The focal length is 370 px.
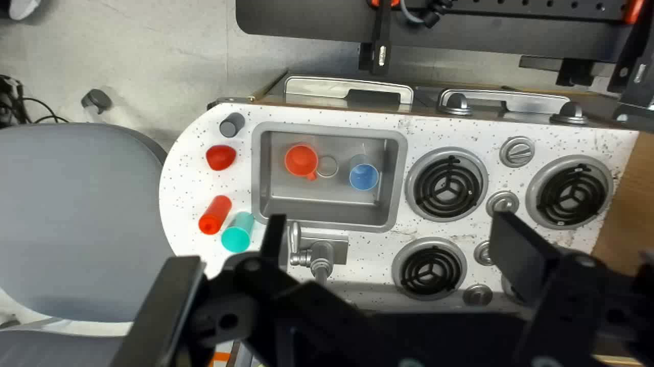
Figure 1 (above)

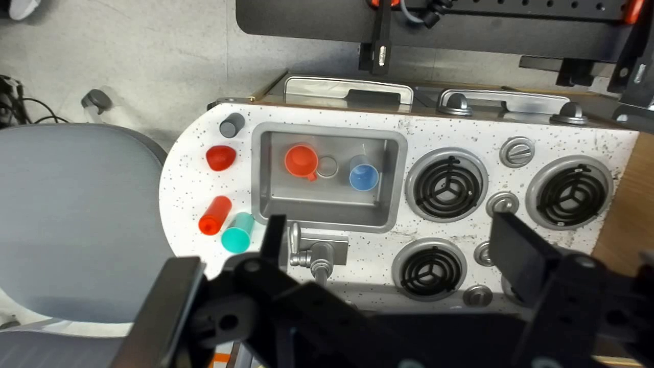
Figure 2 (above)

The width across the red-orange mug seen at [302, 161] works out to 2.3 in.
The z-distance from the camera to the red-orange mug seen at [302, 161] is 25.9 in.
